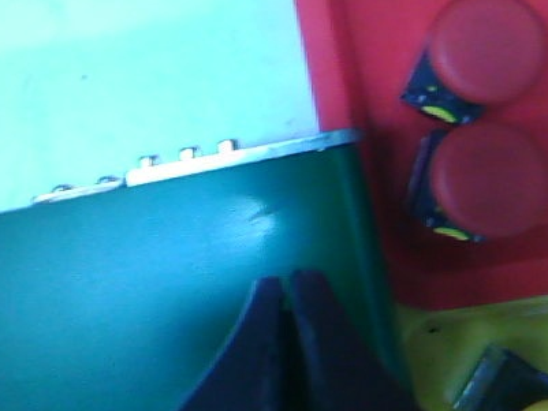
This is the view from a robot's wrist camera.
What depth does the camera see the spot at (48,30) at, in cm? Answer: I'd say 29.5 cm.
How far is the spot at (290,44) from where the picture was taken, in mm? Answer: About 291 mm from the camera.
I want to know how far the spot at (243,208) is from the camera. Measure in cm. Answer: It's 22.3 cm away.
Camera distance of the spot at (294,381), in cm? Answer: Maybe 10.9 cm.
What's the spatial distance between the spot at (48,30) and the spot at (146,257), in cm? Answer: 13.1 cm or so.
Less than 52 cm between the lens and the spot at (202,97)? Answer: yes
